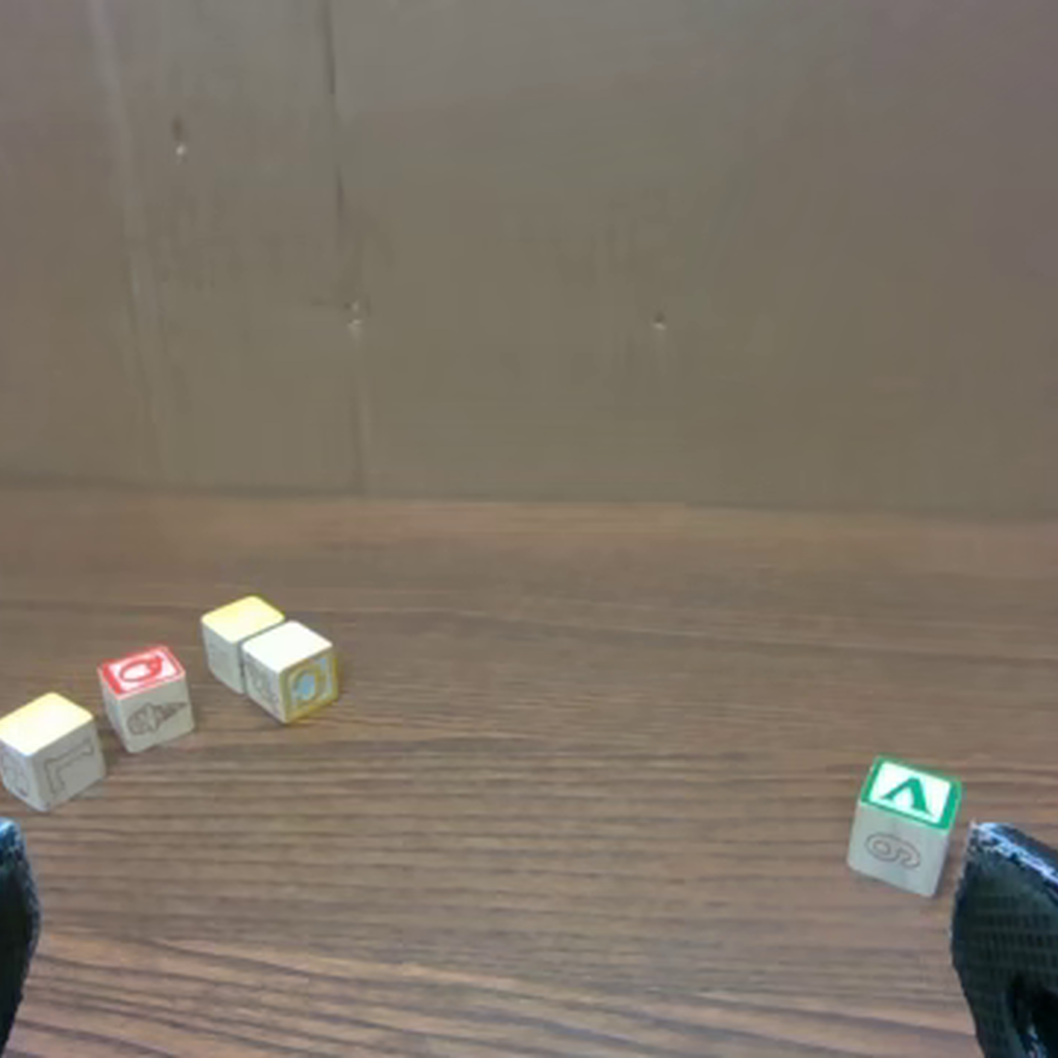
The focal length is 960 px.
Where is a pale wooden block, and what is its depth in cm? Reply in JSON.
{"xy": [48, 753], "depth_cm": 36.7}
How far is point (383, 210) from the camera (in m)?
0.577
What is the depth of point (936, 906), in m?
0.321
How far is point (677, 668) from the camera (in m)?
0.452
